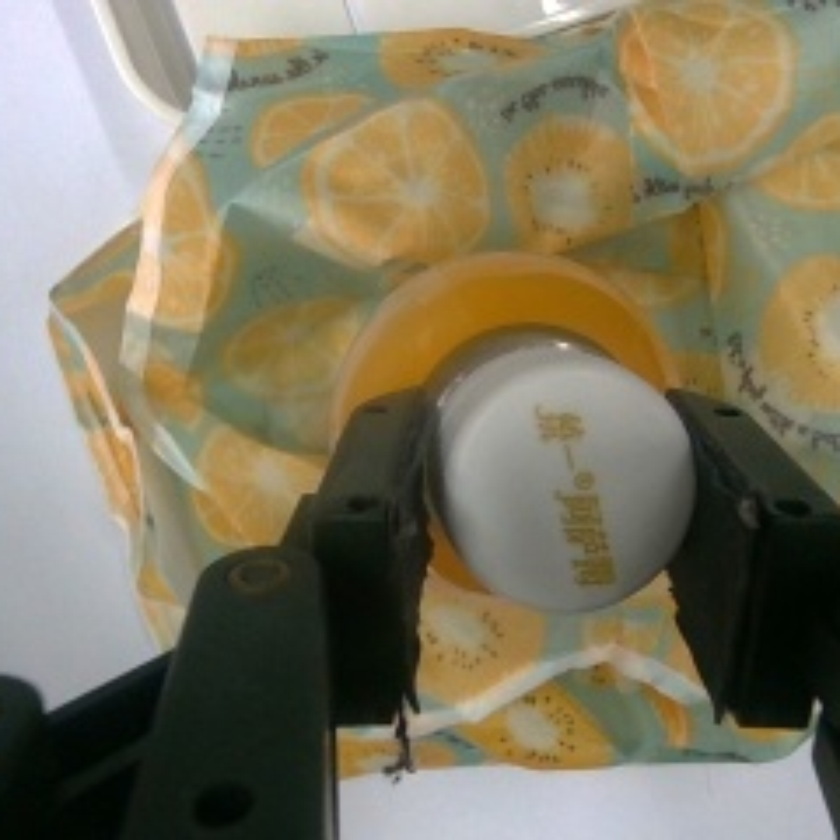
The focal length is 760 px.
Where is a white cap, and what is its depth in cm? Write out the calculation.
Position in the image: (565, 481)
Endpoints: (561, 344), (561, 610)
Size in the image = 610 - 344 = 266 px
Real size ≈ 3.2 cm
Depth = focal length × real size / size in the image = 760 × 3.2 / 266 = 9.1 cm
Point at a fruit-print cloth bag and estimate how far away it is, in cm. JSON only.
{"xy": [750, 148], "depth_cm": 21.4}
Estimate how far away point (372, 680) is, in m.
0.079
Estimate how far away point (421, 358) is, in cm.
12.7
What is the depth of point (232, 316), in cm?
21.8
